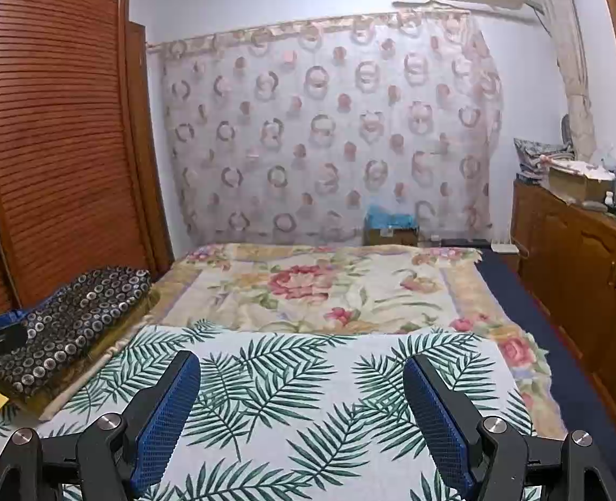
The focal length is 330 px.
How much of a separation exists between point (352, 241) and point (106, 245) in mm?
1544

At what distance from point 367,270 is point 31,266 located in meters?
1.225

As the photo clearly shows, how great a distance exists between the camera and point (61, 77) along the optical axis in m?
0.798

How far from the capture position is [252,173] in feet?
7.004

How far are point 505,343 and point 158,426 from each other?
36.08 inches

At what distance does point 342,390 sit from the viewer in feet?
1.101

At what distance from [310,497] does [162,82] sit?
2444mm

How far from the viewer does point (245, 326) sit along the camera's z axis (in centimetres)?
97.5

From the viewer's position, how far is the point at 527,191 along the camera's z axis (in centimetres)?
174.3

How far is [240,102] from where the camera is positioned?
1.999 meters

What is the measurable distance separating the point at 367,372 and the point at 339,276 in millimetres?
922

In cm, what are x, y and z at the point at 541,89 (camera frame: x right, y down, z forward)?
(153.5, -108.9, 157.7)

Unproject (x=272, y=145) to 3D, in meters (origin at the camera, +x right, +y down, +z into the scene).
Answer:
(-0.226, -0.687, 2.075)

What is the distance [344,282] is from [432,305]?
0.349 meters

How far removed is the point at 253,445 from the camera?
27.1cm

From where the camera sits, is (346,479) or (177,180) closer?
(346,479)

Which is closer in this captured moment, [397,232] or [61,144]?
[61,144]

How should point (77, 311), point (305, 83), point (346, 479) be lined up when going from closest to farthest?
point (346, 479) → point (77, 311) → point (305, 83)

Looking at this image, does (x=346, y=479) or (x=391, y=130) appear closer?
(x=346, y=479)

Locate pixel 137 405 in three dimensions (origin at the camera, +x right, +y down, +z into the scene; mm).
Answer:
(-49, 44, 78)

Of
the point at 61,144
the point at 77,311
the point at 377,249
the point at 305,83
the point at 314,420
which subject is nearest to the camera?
the point at 314,420

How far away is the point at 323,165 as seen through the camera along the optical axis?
209.5cm

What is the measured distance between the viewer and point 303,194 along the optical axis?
2157 millimetres
